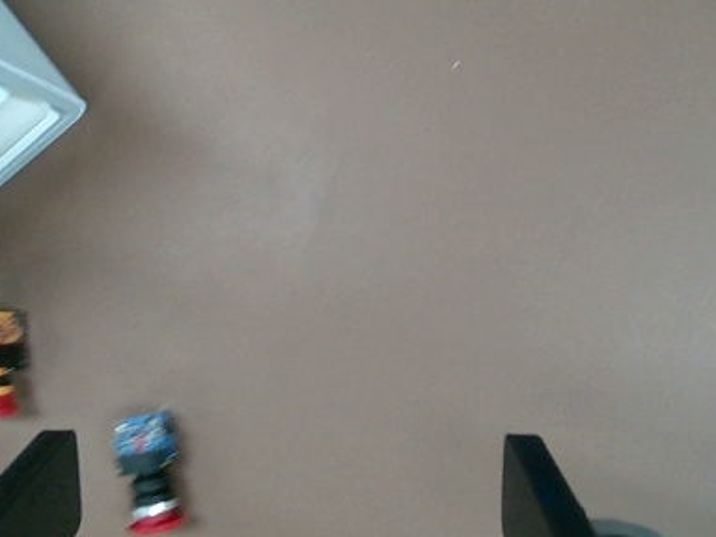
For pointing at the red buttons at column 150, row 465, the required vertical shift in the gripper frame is down.
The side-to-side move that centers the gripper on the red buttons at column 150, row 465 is 116 mm left.
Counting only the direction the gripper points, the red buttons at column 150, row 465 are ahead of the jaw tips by 311 mm.
